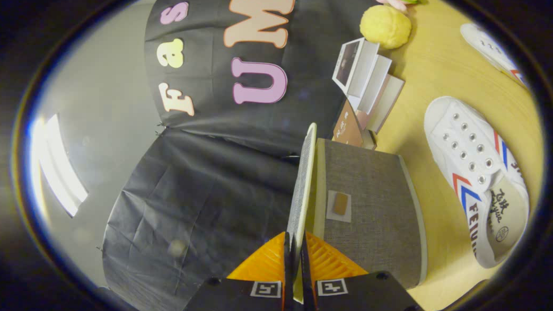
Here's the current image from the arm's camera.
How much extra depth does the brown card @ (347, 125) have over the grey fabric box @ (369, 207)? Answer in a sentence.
Depth-wise, the brown card @ (347, 125) exceeds the grey fabric box @ (369, 207) by 0.393 metres.
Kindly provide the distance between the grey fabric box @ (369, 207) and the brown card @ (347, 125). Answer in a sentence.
The grey fabric box @ (369, 207) and the brown card @ (347, 125) sit about 0.459 metres from each other.
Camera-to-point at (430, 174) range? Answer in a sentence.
The point at (430, 174) appears at a camera distance of 0.191 metres.
